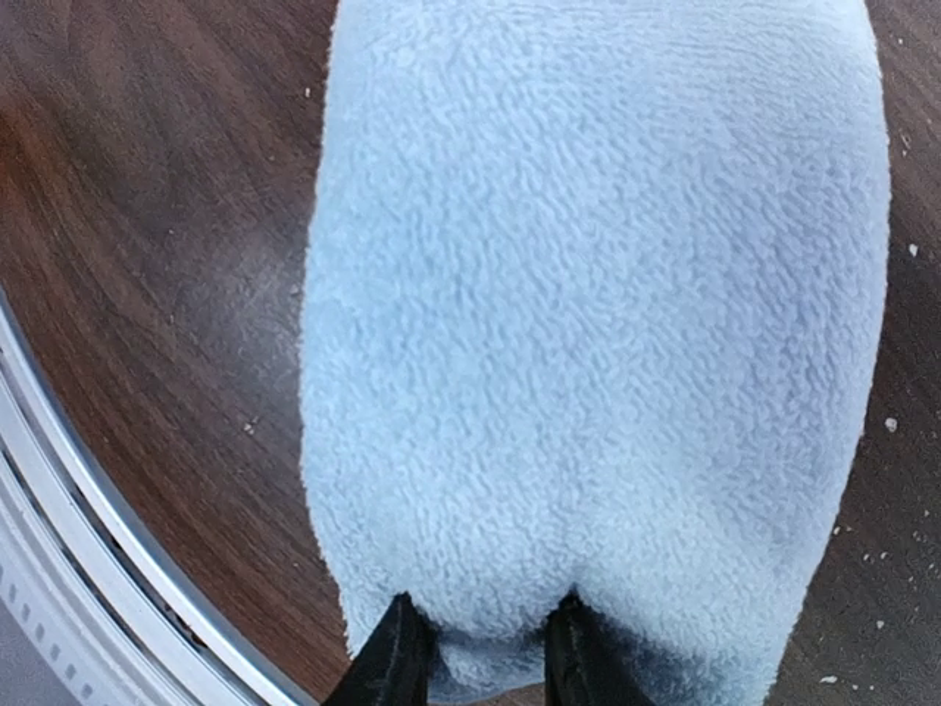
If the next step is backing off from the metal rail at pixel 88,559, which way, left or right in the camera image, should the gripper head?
right
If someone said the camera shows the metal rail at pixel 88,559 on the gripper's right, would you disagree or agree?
disagree
